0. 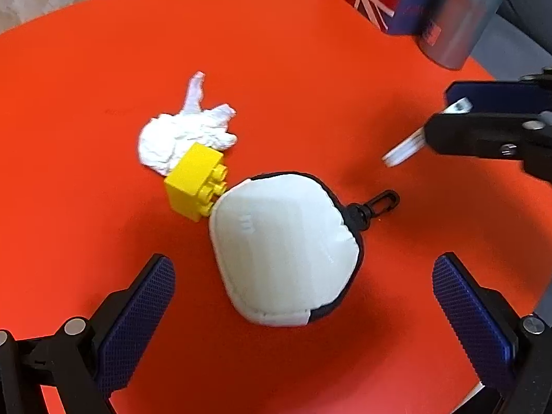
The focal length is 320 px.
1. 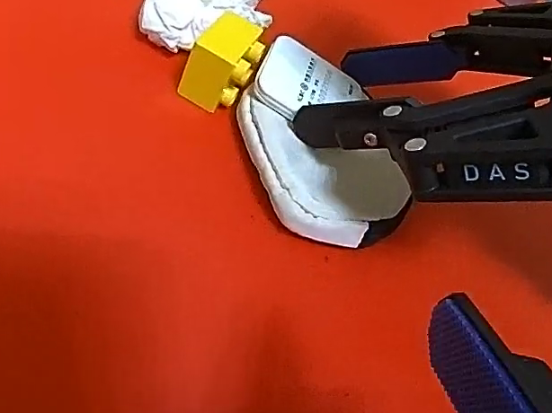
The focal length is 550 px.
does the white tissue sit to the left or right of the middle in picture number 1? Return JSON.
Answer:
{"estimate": "left"}
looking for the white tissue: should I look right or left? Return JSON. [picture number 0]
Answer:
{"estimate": "left"}
